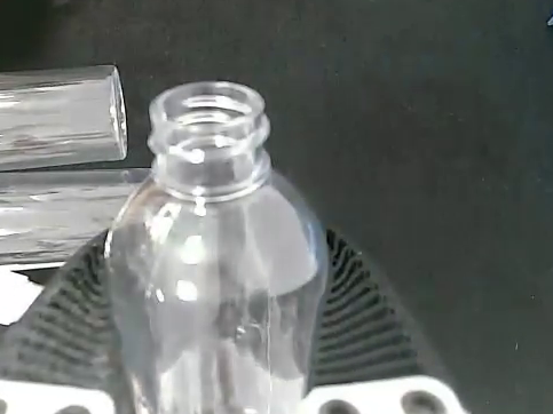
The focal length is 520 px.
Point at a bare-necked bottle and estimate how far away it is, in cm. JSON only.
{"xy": [21, 120], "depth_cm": 21.5}
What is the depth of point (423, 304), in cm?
27.4
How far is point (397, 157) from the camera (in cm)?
27.2
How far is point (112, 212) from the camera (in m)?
0.229
